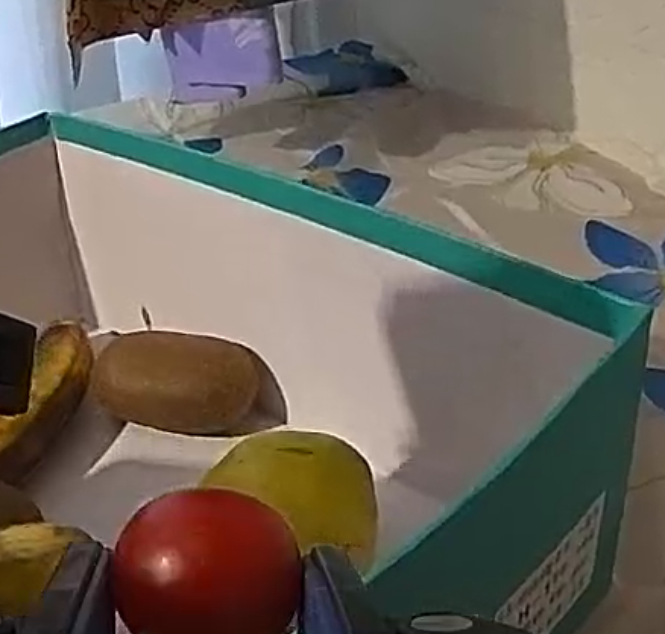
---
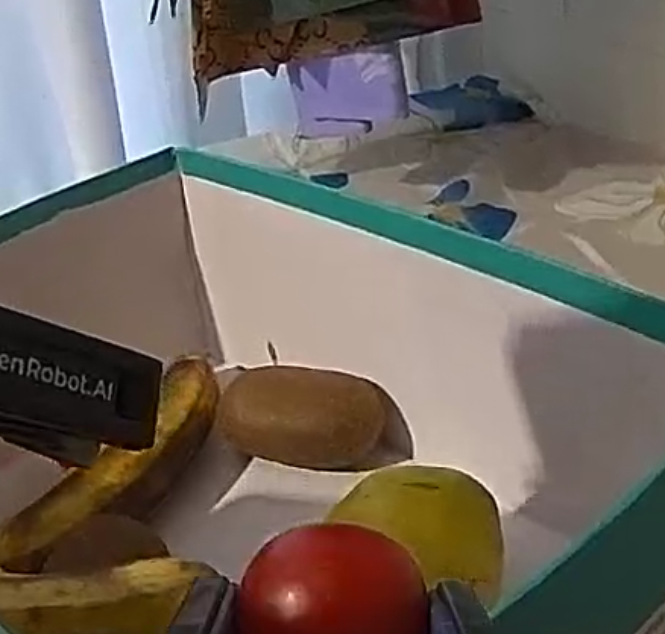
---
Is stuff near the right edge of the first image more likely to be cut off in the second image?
yes
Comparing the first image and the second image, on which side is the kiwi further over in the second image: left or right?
right
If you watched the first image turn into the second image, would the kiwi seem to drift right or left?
right
